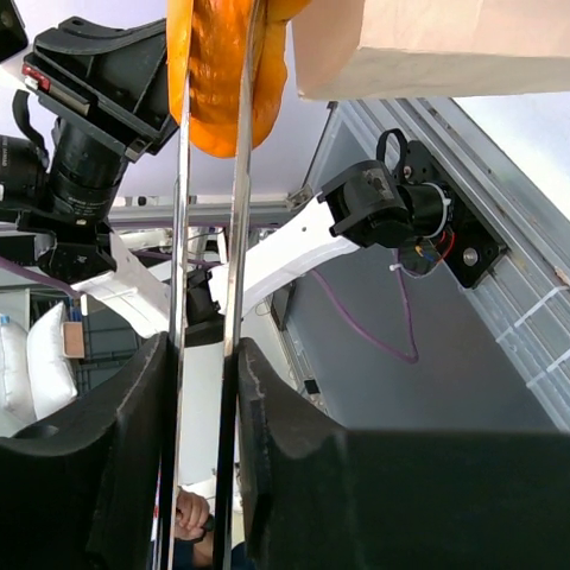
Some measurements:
> Sideways move to line up with the split round roll, please. Answer in centimeters.
Right: 0.3 centimetres
> Distance from the jaw tips to the split round roll along the approach axis?
[1] 13.9 centimetres
[2] 7.2 centimetres
[2]
